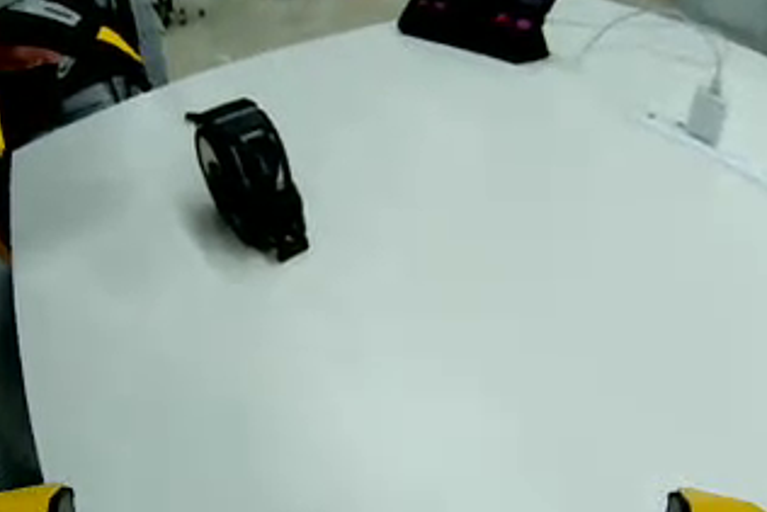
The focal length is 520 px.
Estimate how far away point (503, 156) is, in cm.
40.0
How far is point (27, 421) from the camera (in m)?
0.282
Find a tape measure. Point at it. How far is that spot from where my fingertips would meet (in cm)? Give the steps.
Where the fingertips would meet: at (385, 473), depth ≈ 12.5 cm
Tape measure: at (248, 173), depth ≈ 32.0 cm
Ahead = object depth − fingertip depth = 32.0 − 12.5 = 19.5 cm
Right of the fingertips ≈ -8.1 cm
Down from the fingertips ≈ -10.3 cm
Distance = √(ahead² + right² + down²) = √(19.5² + (-8.1)² + (-10.3)²) = 23.5 cm
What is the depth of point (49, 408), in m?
0.245
